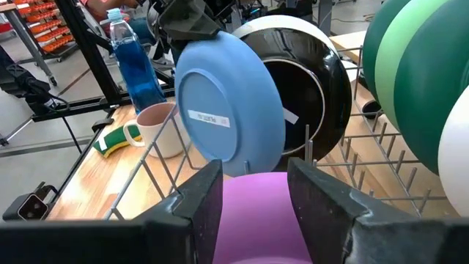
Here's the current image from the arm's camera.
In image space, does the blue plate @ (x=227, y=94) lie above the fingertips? Yes.
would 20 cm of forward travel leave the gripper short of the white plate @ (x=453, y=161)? no
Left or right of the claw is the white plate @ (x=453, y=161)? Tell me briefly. Right.
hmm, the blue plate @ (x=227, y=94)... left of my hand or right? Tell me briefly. Left, no doubt.
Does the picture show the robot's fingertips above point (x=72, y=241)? Yes.
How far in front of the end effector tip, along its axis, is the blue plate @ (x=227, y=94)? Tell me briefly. Roughly 14.8 cm ahead of the tips.
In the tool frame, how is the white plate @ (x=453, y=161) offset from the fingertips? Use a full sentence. You'd move 18.2 cm to the right, 4.3 cm down and 9.2 cm forward.
